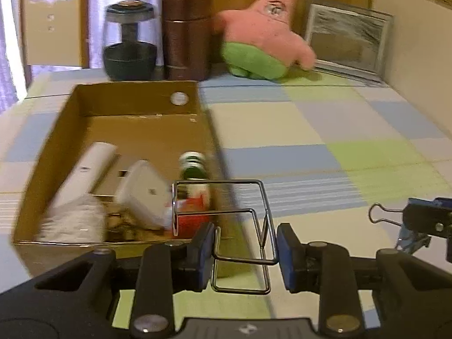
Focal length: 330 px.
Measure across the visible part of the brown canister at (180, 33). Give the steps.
True size ≈ 9.9 cm
Edges: (162, 33), (211, 34)
Size in pixels = √((211 - 162)² + (34 - 33)²) = 49 px
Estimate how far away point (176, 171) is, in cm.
44.2
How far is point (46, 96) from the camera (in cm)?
58.0
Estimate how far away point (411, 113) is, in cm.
65.3
